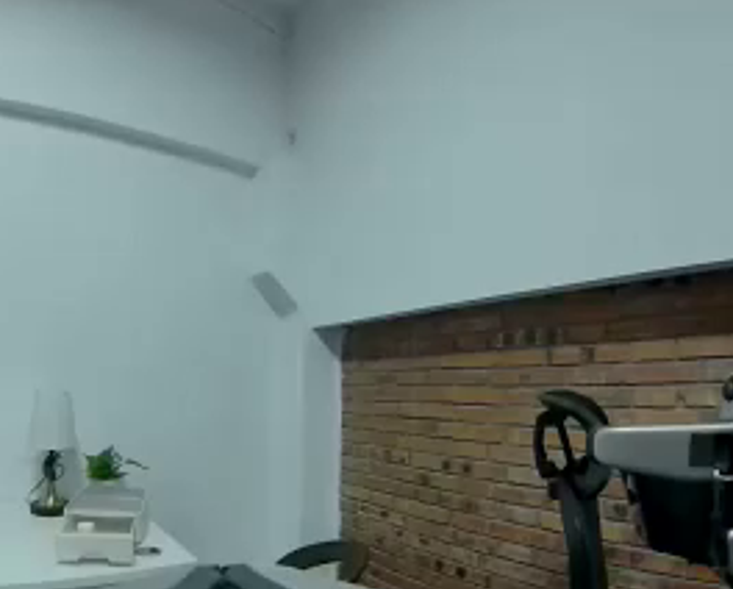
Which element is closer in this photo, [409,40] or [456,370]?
[456,370]

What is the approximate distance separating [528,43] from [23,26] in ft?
5.78

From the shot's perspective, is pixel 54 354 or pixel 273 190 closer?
pixel 54 354

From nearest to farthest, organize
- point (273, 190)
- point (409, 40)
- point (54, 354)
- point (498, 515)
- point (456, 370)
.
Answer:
point (54, 354)
point (498, 515)
point (456, 370)
point (409, 40)
point (273, 190)

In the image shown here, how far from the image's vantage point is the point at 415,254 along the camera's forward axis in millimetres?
1514

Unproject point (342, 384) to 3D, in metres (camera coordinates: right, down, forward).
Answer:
(-0.093, 0.391, 1.830)

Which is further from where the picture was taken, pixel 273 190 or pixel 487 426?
pixel 273 190

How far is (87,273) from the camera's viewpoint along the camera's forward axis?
124.0cm

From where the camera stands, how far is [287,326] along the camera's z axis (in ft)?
5.90

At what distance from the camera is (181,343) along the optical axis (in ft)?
4.83

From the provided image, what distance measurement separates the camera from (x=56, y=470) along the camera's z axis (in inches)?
36.52

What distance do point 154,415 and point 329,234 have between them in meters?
1.02

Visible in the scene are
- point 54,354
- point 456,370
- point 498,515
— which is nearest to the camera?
point 54,354

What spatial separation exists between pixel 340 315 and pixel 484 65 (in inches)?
40.36

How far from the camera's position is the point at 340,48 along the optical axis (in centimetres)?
189.4

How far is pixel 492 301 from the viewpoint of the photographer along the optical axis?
1.40 metres

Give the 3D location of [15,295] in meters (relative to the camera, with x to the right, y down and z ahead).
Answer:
(-1.108, -0.036, 1.036)

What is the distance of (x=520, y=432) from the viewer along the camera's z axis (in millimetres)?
1308

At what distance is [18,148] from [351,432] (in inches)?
68.10

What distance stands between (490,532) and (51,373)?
5.085 feet

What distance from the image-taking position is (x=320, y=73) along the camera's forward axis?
1.96 metres

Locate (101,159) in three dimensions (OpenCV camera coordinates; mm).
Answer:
(-949, -553, 1351)

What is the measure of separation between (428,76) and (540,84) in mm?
428
